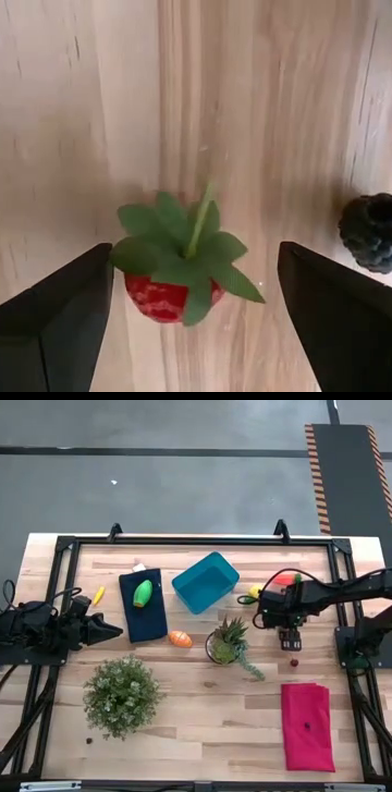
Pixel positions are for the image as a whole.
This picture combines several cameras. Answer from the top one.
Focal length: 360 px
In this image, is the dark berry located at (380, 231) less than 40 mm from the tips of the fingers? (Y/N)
N
